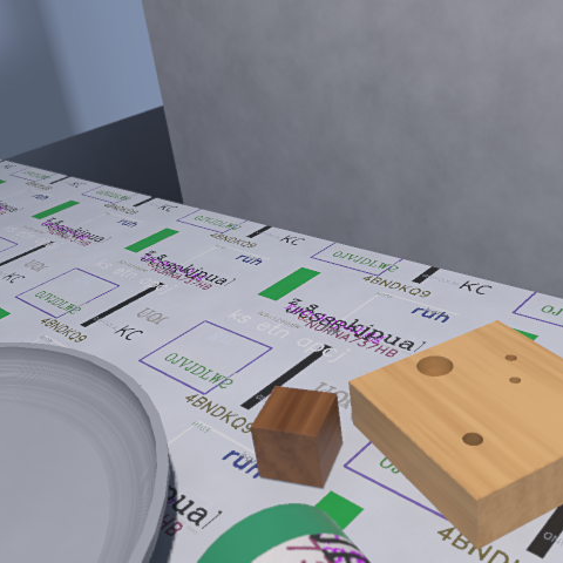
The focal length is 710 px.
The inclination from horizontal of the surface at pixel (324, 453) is 89 deg.
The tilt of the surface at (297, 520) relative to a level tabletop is 23 deg.
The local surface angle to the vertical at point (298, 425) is 89 deg.
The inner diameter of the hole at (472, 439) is 0.8 cm.
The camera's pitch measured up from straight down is 63 deg.
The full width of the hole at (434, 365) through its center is 1.6 cm.
